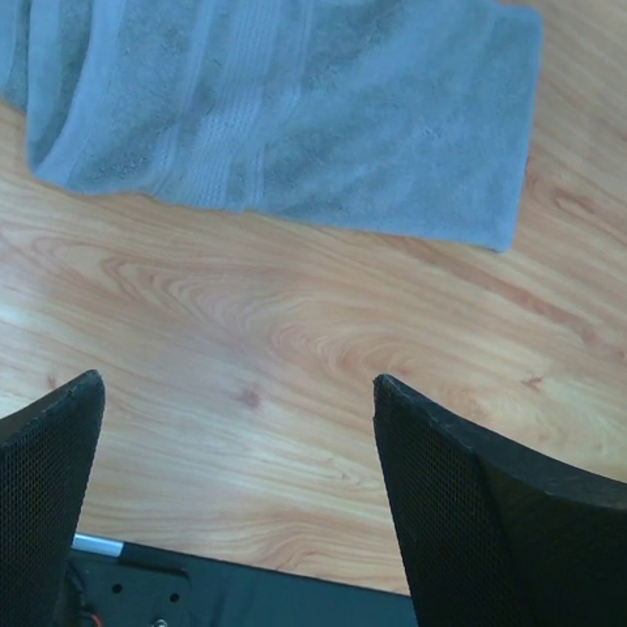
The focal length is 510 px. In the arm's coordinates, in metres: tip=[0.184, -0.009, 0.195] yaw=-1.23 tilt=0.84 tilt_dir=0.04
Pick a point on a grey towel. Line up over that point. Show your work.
Grey towel: at (355, 114)
Where the gripper would land: (145, 329)
Gap right in the picture ≈ 0.145 m
Gap up in the picture ≈ 0.149 m
Picture right, in the arm's axes = (cos(yaw), sin(yaw)) = (cos(-1.23), sin(-1.23)) = (0.334, -0.942)
Picture up, in the arm's axes = (-sin(yaw), cos(yaw)) = (0.942, 0.334)
Move = gap right * picture right + gap up * picture up = 0.145 * (0.334, -0.942) + 0.149 * (0.942, 0.334) = (0.189, -0.087) m
Goal = tip + move = (0.184, -0.009) + (0.189, -0.087) = (0.373, -0.096) m
Distance to move = sqrt(0.189^2 + (-0.087)^2) = 0.208 m
Lined up before moving (within 0.02 m)? 0.208 >= 0.02, so no
